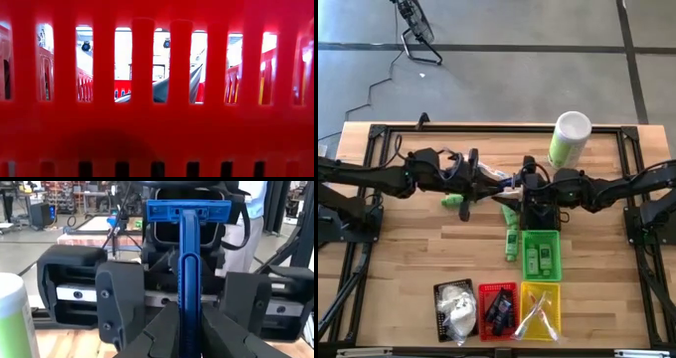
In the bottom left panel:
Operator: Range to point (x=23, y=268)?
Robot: The camera is 3253 mm from point (x=23, y=268).
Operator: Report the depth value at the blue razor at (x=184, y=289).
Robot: I'd estimate 103 mm.
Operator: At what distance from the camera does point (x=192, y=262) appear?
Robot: Somewhere near 102 mm.
